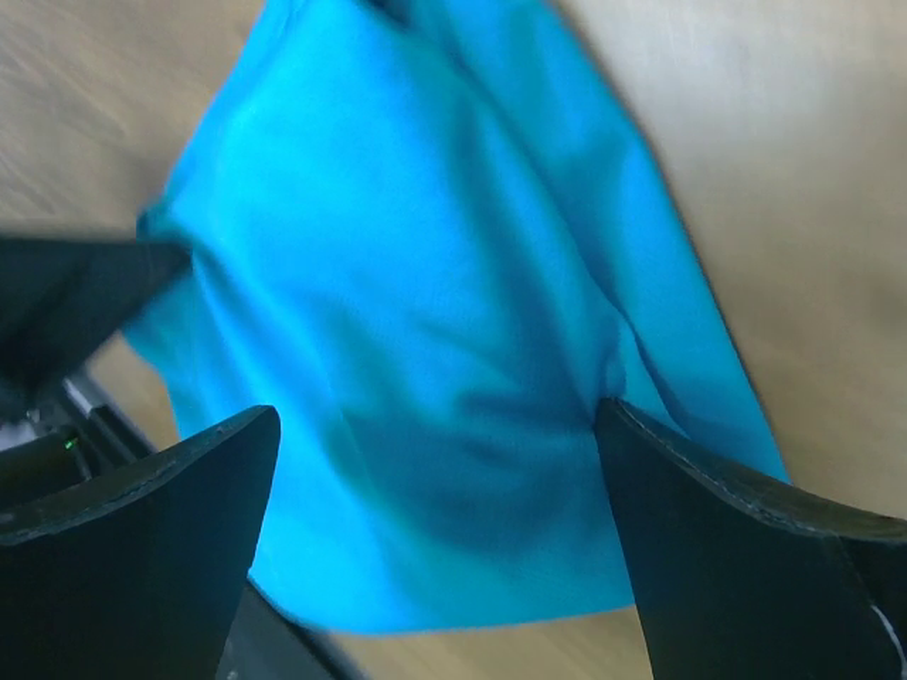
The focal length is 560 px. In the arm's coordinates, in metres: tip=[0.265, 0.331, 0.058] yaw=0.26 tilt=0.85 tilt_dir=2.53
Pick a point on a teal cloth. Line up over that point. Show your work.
Teal cloth: at (417, 199)
Where the gripper would land: (460, 404)
Gap right in the picture ~ -0.010 m
Gap up in the picture ~ 0.055 m
Picture right, in the arm's axes = (cos(yaw), sin(yaw)) = (cos(0.26), sin(0.26)) = (0.966, 0.257)
Picture up, in the arm's axes = (-sin(yaw), cos(yaw)) = (-0.257, 0.966)
Move = gap right * picture right + gap up * picture up = -0.010 * (0.966, 0.257) + 0.055 * (-0.257, 0.966) = (-0.024, 0.051) m
New position = tip + move = (0.265, 0.331) + (-0.024, 0.051) = (0.241, 0.382) m
Distance to move = sqrt((-0.024)**2 + 0.051**2) = 0.056 m
Lined up before the move (within 0.02 m)? 0.056 >= 0.02, so no
